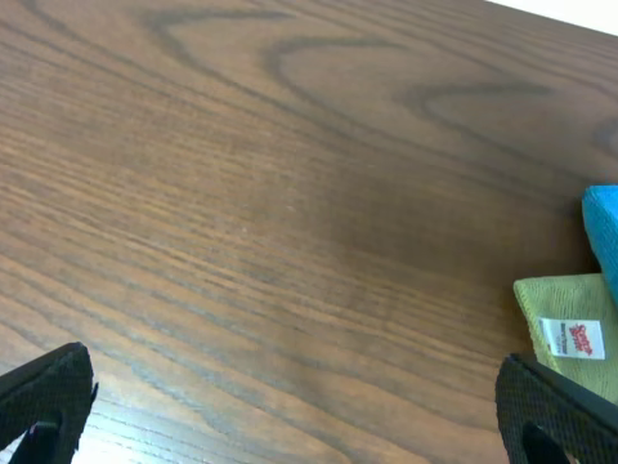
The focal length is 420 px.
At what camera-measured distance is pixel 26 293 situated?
9.67 inches

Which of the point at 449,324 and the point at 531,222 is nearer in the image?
the point at 449,324

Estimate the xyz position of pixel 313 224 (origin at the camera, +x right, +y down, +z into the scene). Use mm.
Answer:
(3, -5, 269)

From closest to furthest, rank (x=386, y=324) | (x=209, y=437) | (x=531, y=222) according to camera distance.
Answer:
(x=209, y=437)
(x=386, y=324)
(x=531, y=222)

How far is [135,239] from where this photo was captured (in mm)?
259

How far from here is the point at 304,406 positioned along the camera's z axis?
240 millimetres

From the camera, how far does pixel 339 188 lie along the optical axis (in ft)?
0.91

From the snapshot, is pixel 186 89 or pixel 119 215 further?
pixel 186 89

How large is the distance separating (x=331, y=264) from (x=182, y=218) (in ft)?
0.33

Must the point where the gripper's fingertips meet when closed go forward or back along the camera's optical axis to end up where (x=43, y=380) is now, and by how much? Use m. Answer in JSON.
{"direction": "back", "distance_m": 0.020}

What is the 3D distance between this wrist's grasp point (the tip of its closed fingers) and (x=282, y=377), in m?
0.16

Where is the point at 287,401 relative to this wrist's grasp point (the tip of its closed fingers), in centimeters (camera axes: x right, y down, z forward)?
(-0.8, 6.3, 14.5)

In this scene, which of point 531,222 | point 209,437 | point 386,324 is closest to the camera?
point 209,437

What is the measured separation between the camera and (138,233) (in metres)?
0.26

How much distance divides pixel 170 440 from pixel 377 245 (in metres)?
0.17

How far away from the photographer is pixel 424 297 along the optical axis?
0.26 meters

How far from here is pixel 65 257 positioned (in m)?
0.25

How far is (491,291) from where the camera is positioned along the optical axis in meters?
0.27

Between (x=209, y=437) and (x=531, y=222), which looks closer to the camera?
(x=209, y=437)

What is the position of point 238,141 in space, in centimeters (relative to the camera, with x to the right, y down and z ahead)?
(-4.8, -6.2, 28.1)

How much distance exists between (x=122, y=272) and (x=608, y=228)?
29.9cm

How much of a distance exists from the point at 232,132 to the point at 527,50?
22.8 cm

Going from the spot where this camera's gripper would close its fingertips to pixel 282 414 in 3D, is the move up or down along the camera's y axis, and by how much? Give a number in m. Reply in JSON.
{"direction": "down", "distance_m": 0.070}

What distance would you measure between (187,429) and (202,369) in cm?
3.3

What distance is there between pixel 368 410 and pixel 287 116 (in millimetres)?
195

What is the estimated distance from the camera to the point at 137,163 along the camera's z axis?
273mm

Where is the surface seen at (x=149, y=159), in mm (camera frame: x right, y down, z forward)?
(-106, -49, 274)
